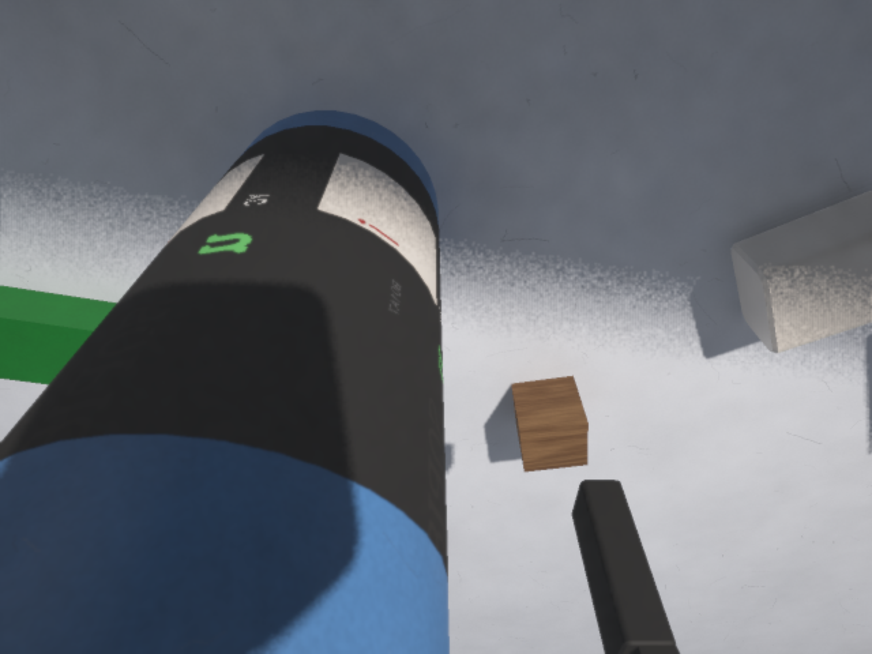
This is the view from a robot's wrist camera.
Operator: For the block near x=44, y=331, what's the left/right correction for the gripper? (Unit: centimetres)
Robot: 12.4 cm to the left
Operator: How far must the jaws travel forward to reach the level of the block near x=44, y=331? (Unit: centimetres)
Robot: roughly 6.6 cm
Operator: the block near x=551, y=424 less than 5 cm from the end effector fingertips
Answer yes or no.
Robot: no
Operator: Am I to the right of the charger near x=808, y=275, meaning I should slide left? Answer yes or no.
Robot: no
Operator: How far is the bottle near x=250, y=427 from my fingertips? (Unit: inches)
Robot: roughly 3.0 in
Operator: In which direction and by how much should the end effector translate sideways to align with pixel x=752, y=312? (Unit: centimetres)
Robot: 12.3 cm to the right
